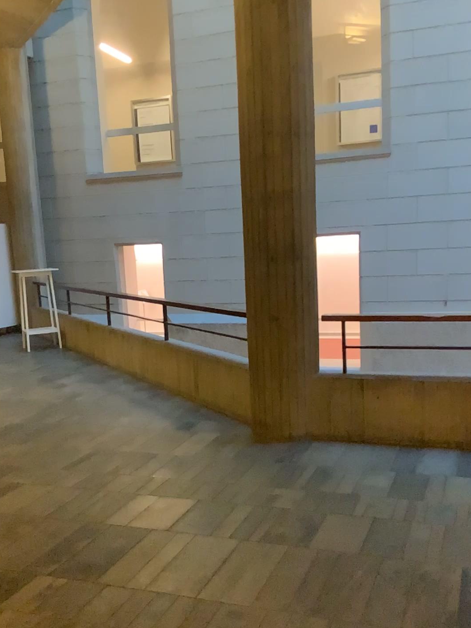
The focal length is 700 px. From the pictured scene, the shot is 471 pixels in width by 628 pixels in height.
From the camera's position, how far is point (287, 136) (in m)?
4.93

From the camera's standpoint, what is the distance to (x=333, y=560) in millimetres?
3222

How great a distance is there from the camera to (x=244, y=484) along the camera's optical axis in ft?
14.1

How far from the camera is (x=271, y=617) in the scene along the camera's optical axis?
2.77 m

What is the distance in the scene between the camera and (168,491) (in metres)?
4.20

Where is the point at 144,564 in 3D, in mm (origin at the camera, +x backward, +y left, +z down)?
(-3265, 427, 1179)

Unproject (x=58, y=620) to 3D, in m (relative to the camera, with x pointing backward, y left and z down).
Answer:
(-2.80, 0.72, 1.24)

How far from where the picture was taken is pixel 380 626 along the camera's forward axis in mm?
2666

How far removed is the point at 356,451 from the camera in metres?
4.86

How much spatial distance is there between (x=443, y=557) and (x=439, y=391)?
1934 millimetres

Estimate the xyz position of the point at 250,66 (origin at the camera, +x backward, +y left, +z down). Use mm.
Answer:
(-5074, -109, -1752)

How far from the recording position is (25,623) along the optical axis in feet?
9.13

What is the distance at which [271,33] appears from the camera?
16.2 feet

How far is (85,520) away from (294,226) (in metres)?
2.46
